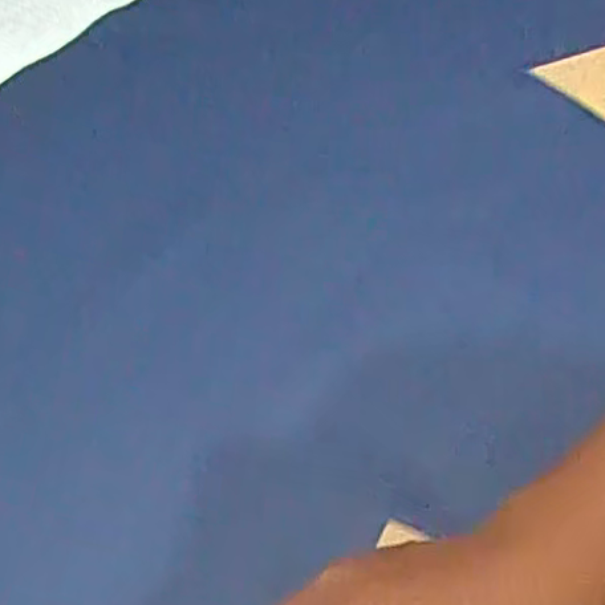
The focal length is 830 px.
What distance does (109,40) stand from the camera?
2.742 ft

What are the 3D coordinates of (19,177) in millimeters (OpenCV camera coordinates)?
(-270, -119, 762)

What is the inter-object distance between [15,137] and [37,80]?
6.3cm

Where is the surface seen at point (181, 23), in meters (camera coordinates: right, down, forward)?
(-0.132, -0.305, 0.867)

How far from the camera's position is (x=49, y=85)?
2.567 feet

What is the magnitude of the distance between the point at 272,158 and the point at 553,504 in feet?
1.736

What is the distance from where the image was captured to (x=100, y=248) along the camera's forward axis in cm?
78.8

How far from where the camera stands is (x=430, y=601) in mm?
318

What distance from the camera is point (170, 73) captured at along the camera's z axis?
0.849m

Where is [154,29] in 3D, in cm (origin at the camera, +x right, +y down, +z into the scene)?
(-15.9, -29.4, 85.4)

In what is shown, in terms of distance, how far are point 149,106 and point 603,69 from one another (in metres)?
0.443

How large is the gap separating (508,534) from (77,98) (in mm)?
625

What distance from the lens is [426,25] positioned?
0.873 metres

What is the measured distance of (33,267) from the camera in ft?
2.464

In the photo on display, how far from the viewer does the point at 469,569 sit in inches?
12.84

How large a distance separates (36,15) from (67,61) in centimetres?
12.3

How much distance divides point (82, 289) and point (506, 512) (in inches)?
20.36

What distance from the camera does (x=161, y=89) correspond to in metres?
0.845
